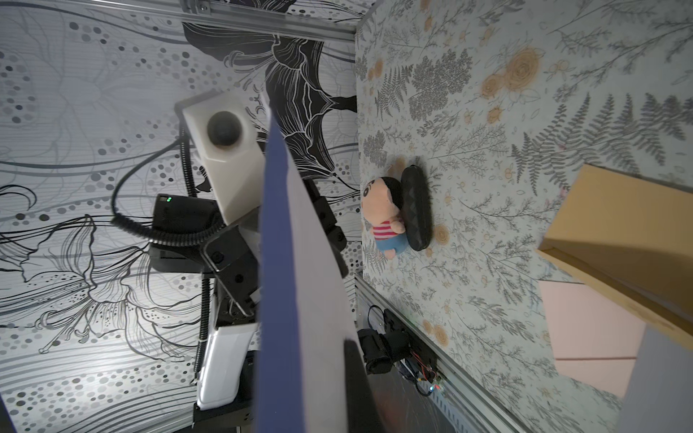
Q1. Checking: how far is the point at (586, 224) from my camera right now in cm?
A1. Around 26.6 cm.

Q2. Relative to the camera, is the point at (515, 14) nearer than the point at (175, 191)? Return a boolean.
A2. true

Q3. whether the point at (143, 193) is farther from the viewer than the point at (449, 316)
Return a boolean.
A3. true

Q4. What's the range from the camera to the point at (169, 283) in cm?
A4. 66.8 cm from the camera.

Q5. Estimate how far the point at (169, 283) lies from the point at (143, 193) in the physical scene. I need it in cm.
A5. ~23.3 cm

